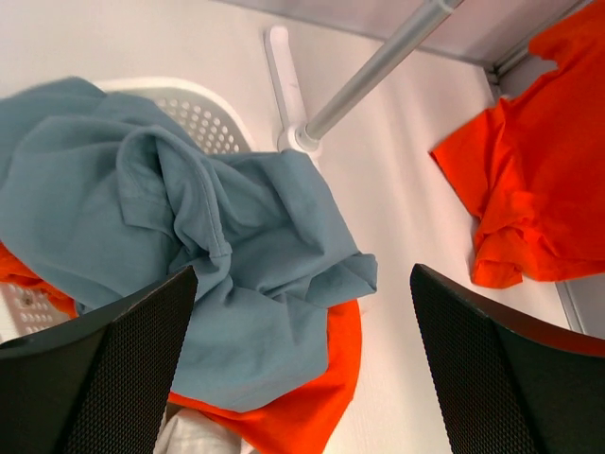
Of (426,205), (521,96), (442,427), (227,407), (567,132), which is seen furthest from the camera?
(521,96)

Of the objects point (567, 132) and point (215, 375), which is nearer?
point (215, 375)

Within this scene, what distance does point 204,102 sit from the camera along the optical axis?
37.8cm

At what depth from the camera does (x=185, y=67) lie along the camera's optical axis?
464 millimetres

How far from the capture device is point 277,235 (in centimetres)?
29.7

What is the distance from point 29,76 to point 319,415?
1.444ft

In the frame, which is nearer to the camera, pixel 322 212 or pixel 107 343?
pixel 107 343

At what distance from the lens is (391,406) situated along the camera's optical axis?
0.437 meters

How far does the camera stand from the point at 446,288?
115 millimetres

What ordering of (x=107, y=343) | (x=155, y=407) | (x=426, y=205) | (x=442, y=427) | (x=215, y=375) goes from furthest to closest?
(x=426, y=205), (x=442, y=427), (x=215, y=375), (x=155, y=407), (x=107, y=343)

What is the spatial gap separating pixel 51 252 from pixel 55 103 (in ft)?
0.432

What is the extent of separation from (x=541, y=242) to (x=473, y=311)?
2.130ft

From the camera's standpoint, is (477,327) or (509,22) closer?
(477,327)

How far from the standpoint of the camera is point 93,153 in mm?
265

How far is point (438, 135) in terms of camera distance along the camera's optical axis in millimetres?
630

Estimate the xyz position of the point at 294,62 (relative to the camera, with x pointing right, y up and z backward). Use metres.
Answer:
(-0.017, 0.246, -0.543)

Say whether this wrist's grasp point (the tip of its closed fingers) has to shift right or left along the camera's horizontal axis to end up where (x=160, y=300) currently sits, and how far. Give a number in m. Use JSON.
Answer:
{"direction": "left", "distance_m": 0.044}

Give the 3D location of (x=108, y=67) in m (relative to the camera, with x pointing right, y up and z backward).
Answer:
(-0.227, 0.187, -0.421)

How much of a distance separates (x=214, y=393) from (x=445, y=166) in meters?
0.509

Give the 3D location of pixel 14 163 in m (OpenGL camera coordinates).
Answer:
(-0.190, 0.044, -0.238)

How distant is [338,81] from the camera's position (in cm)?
57.0

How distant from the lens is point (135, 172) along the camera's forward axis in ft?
0.836

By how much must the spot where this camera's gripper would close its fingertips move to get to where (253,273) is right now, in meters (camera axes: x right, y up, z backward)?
(-0.036, -0.014, -0.120)

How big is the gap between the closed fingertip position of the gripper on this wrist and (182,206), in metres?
0.140

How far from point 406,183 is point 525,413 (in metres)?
0.513

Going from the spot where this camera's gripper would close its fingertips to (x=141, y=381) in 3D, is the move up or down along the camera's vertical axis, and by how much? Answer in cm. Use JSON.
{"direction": "down", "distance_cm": 2.4}

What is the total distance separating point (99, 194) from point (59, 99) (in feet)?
0.335
